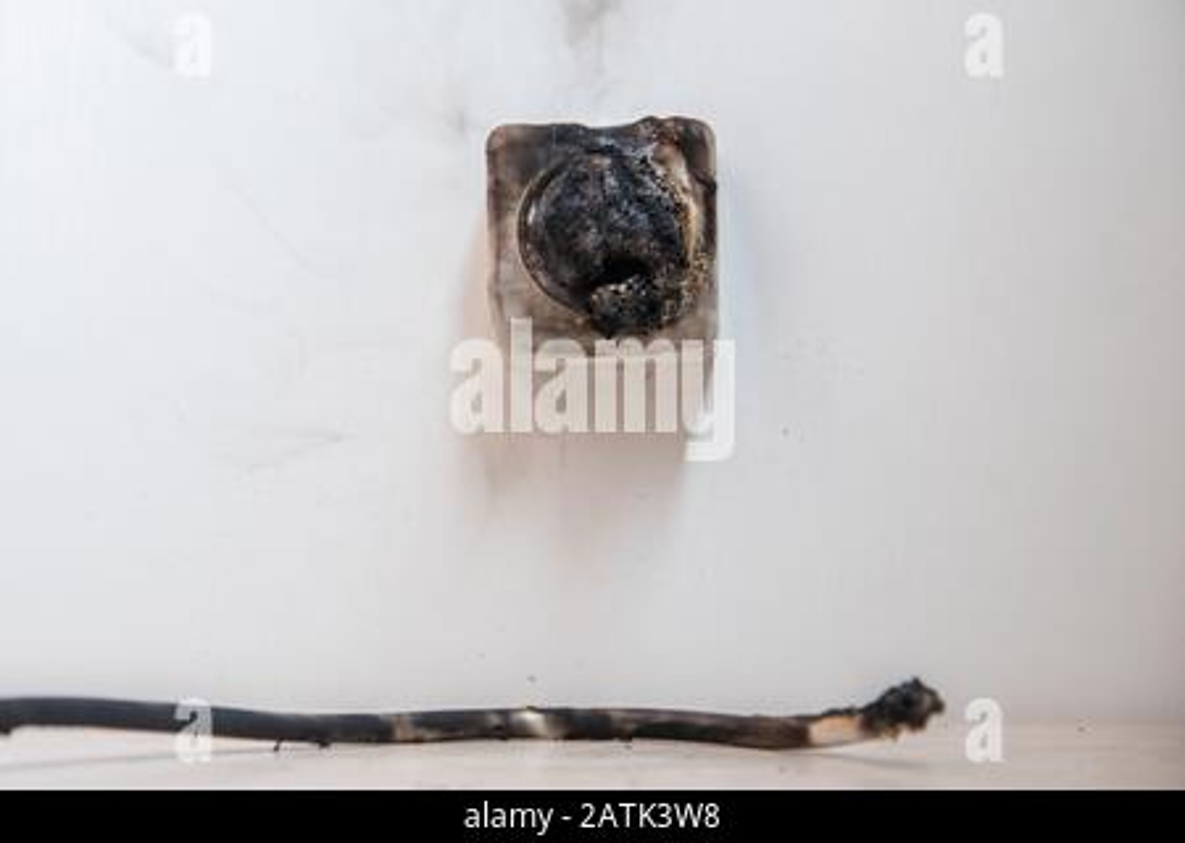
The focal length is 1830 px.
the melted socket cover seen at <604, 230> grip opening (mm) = 71
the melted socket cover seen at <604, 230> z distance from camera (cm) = 57
